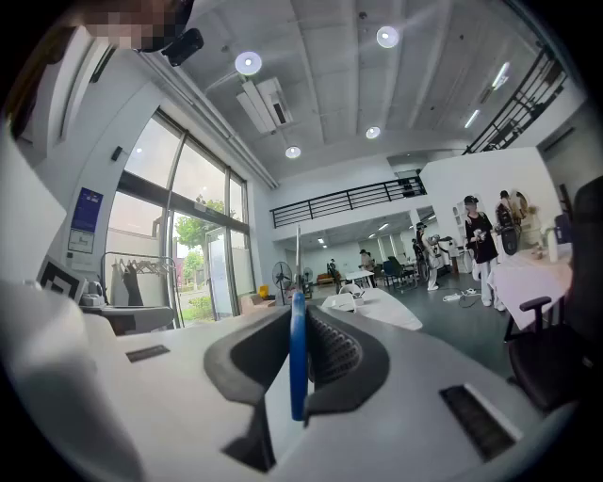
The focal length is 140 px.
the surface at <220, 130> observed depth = 271 cm.
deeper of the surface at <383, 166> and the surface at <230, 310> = The surface at <383, 166>.
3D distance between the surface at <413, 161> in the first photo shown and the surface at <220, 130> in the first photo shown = 804 cm.
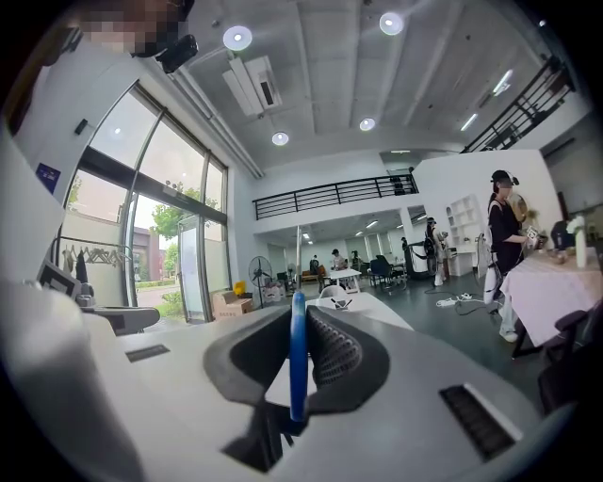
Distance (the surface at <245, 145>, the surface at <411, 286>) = 713 cm.
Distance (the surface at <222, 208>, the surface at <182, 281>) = 222 cm.
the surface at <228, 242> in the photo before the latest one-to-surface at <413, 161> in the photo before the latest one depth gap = 221 cm.
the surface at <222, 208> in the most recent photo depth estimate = 374 cm.
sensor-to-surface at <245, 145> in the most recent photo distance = 470 cm.
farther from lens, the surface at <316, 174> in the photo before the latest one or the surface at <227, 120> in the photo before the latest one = The surface at <316, 174> in the photo before the latest one.
